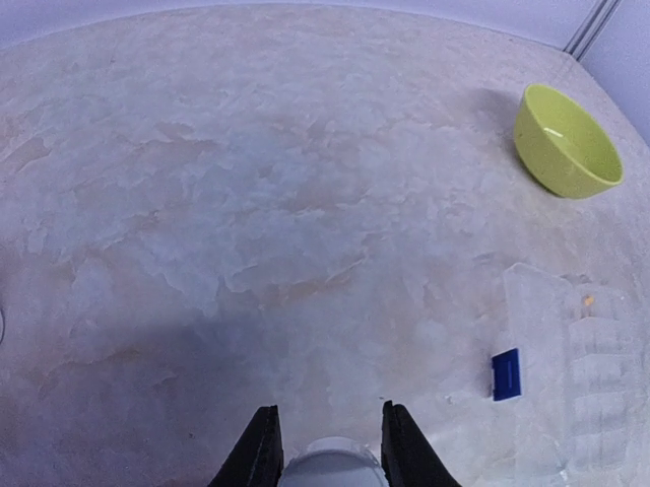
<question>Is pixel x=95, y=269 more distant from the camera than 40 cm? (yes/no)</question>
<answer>no</answer>
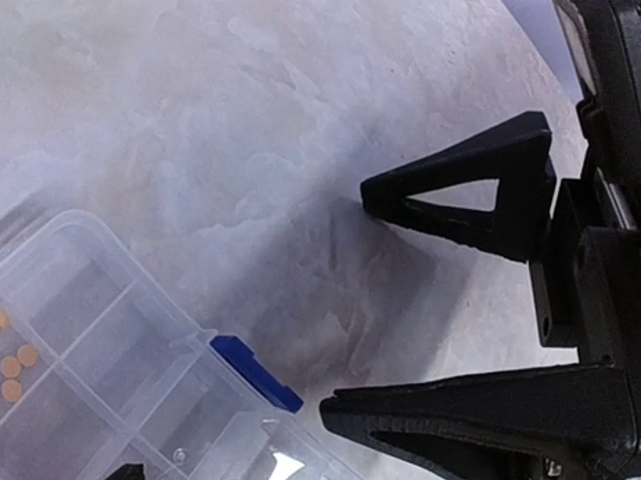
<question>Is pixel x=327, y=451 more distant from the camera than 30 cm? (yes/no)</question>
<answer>no</answer>
